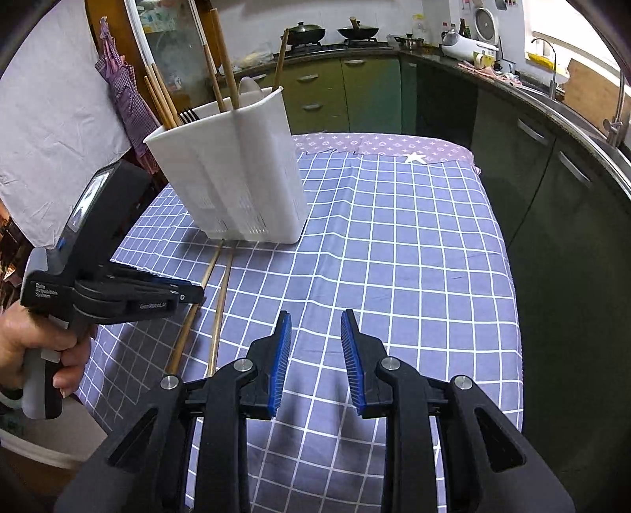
Check whether the distance from the camera to the spot at pixel (x=387, y=142) exceeds 220 mm.
yes
Ranking the spot at pixel (x=478, y=130) and the caddy at (x=232, y=165) by distance from the camera, which comes out farther?
The spot at pixel (x=478, y=130) is the farther one.
Need depth of the dark fork at (x=189, y=115) from the camera.
I'd say 210 mm.
